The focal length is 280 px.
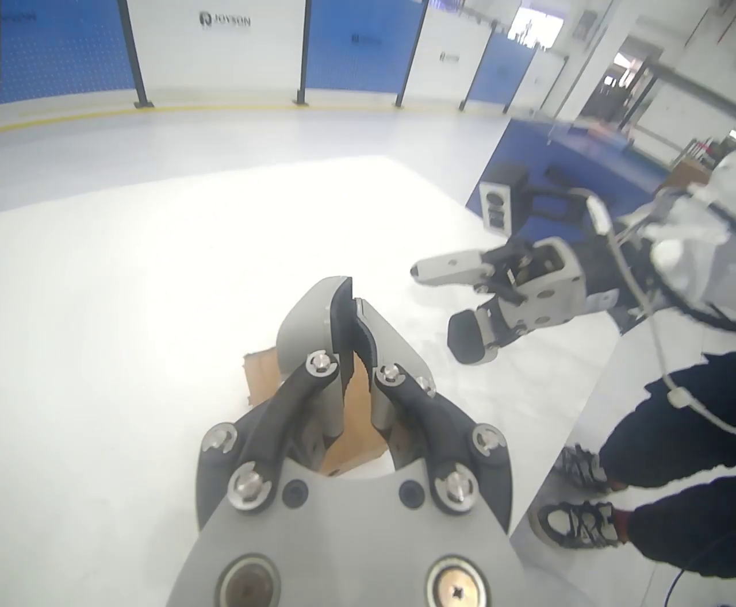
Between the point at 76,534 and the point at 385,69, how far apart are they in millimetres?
4037

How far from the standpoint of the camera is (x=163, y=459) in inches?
7.62

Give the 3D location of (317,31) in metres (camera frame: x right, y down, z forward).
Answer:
(-0.375, -2.536, 2.427)

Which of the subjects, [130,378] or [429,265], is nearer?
[429,265]

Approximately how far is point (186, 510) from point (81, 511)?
0.223ft

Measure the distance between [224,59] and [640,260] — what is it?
126.86 inches

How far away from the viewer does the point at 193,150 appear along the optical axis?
1.828 meters

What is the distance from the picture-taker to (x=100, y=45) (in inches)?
68.33

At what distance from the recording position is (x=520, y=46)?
12.097 ft

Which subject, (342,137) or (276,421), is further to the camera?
(342,137)

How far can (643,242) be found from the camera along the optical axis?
173 millimetres

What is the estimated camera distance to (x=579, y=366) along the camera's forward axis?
341mm

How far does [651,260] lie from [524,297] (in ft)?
0.270

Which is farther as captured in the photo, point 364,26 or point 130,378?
point 364,26

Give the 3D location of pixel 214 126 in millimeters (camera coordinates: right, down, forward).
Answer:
(-1151, -1414, 2133)

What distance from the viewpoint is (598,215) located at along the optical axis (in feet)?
0.602

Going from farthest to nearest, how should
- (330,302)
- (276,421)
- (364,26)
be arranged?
(364,26) > (330,302) > (276,421)

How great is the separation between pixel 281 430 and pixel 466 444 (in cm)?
4.8

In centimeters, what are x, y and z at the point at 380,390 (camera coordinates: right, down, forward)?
(0.7, 2.7, 8.6)

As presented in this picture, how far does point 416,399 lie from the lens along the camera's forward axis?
8.1 cm

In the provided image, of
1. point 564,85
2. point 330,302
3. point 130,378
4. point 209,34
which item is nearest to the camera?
point 330,302

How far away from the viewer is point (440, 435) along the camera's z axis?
7.0cm

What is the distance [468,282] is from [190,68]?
3.141 m
